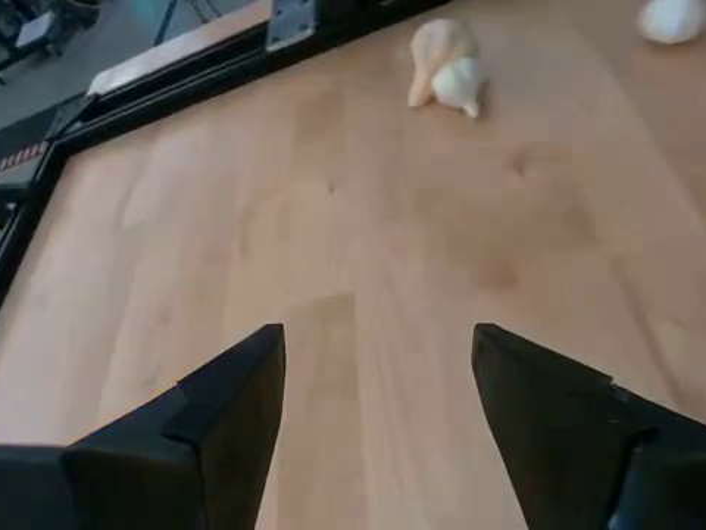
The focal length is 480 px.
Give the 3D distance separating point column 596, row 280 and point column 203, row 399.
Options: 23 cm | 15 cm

23 cm

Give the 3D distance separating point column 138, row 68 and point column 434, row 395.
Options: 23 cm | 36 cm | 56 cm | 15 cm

56 cm

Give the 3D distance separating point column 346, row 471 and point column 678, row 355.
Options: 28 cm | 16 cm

16 cm

